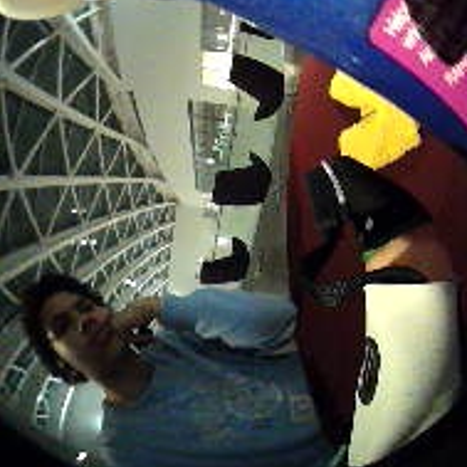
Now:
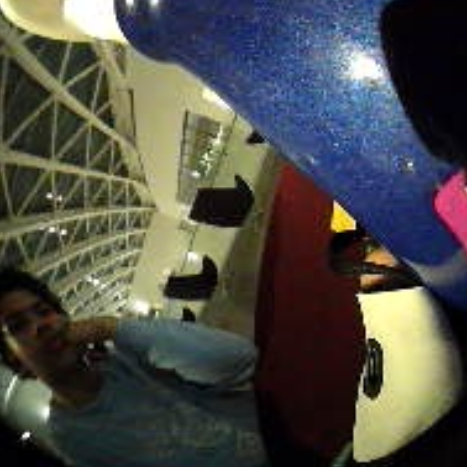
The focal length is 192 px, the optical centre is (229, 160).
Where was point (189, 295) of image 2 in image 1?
[224, 278]
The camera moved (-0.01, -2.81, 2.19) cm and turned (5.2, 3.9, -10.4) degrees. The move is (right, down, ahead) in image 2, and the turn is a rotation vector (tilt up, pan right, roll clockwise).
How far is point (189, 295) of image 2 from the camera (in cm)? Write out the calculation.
Same point in image 1: (224, 278)
Lens distortion: too large to triangulate
Estimated depth ~ 226.6 cm
